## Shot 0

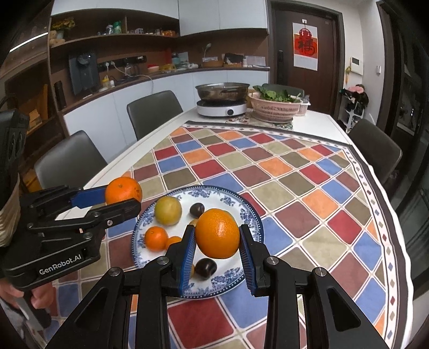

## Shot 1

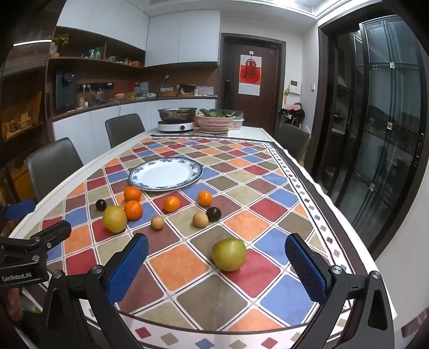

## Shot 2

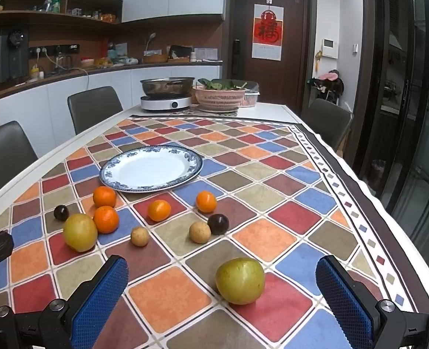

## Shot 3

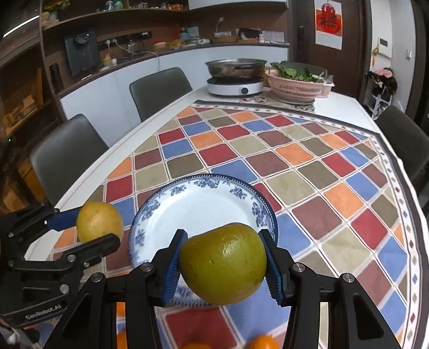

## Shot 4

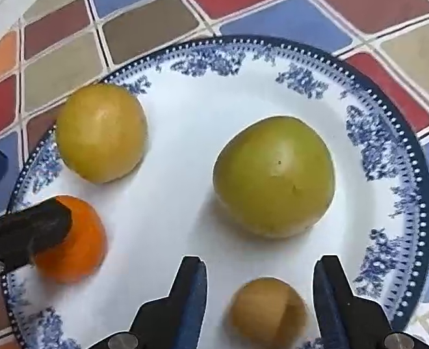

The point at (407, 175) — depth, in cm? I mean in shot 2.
108.4
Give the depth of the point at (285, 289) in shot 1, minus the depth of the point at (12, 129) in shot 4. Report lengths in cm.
-8.2
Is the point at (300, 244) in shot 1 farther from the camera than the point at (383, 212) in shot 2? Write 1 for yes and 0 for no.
0
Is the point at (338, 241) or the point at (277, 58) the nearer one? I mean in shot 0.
point at (338, 241)
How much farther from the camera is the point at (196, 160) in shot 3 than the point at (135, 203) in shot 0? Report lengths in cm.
23.9
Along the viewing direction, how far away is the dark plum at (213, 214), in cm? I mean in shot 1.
30.2
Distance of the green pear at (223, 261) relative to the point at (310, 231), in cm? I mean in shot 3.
20.6
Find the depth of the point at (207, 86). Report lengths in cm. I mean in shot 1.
205.0
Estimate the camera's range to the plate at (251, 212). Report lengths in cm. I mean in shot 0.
27.8
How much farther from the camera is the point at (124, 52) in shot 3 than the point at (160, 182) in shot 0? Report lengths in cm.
75.8
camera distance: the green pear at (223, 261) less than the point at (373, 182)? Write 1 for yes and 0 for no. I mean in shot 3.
1
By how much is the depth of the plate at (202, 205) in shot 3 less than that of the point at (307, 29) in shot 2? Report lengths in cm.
172.9
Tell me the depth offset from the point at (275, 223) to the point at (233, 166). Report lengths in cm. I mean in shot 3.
12.5
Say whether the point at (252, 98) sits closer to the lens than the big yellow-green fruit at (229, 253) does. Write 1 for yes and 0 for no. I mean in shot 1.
0
